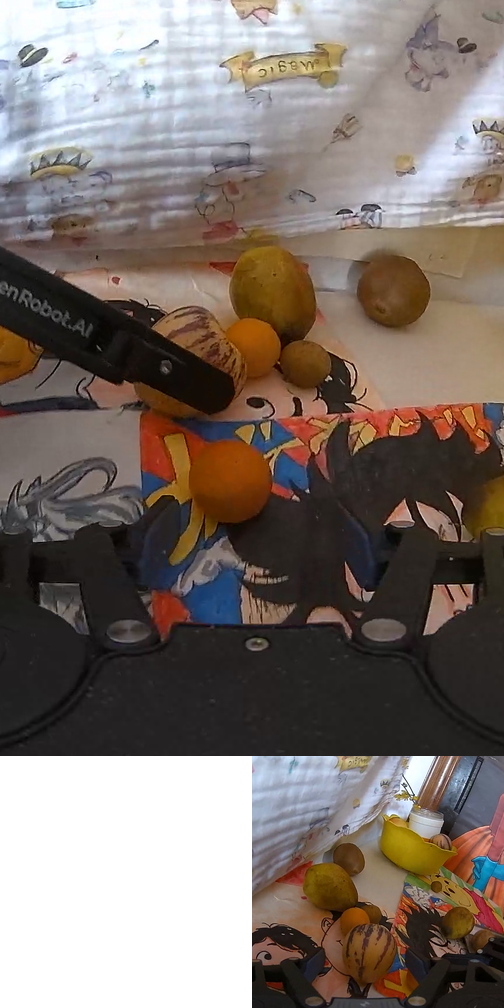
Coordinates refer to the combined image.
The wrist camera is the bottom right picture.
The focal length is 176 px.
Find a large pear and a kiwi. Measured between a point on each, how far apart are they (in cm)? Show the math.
Large pear: at (329, 886), depth ≈ 18.5 cm
Kiwi: at (349, 859), depth ≈ 27.5 cm
Difference in the image plane ≈ 5.7 cm
Depth difference = 27.5 - 18.5 = 9.0 cm
Distance = √(difference in the image plane² + depth difference²) = √(5.7² + 9.0²) = 10.7 cm
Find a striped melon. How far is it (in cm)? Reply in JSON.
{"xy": [369, 953], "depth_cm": 13.2}
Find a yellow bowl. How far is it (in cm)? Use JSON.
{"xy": [413, 855], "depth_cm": 35.4}
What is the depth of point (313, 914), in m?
0.20
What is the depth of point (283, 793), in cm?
8.0
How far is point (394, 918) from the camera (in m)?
0.25
